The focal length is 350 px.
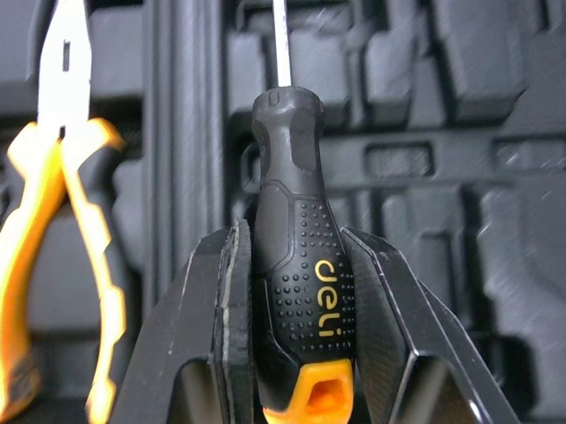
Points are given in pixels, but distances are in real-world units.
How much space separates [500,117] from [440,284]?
0.060 meters

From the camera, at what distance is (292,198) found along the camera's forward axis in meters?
0.083

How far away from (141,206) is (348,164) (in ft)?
0.239

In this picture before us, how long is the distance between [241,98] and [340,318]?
0.268 ft

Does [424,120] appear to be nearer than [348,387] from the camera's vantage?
No

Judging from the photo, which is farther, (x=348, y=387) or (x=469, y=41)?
(x=469, y=41)

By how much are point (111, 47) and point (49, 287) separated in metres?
0.091

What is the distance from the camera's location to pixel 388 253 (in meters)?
0.072

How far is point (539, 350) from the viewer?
100 millimetres

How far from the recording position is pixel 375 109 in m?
0.120

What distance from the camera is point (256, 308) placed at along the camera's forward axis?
75mm

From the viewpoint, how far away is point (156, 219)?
0.382ft

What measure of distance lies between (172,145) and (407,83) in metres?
0.083

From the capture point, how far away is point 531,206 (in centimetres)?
10.8

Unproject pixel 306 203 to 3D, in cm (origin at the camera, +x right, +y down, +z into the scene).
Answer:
(0.5, -0.2, 8.3)

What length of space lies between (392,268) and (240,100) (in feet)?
0.265

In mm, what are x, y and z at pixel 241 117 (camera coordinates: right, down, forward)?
(-14, -33, 120)

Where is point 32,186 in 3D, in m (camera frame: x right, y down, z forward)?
(-0.088, -0.009, 0.120)

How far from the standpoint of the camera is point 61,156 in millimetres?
123

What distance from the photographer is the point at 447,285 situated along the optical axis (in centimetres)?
11.1
